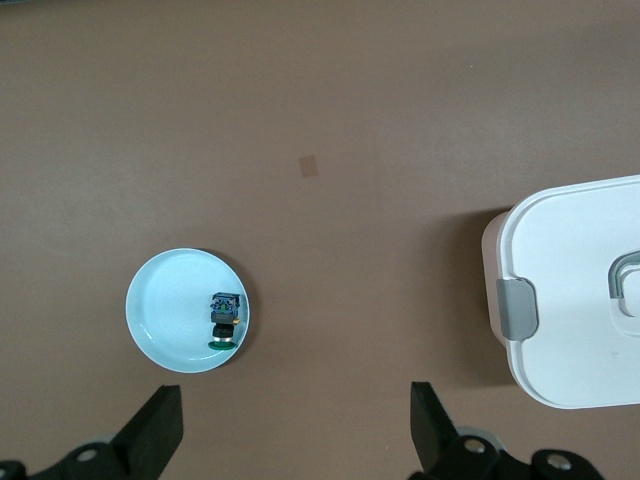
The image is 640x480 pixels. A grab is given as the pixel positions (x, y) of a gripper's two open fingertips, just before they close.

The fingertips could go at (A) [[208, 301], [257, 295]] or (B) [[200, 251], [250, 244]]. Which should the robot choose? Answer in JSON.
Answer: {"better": "A", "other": "finger_hits_object"}

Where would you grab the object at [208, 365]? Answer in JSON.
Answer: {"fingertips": [[204, 309], [262, 311]]}

